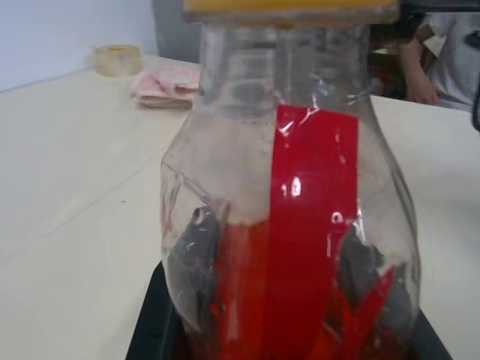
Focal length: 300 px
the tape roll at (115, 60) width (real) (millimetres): 100
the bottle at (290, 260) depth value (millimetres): 69
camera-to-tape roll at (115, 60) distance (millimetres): 640
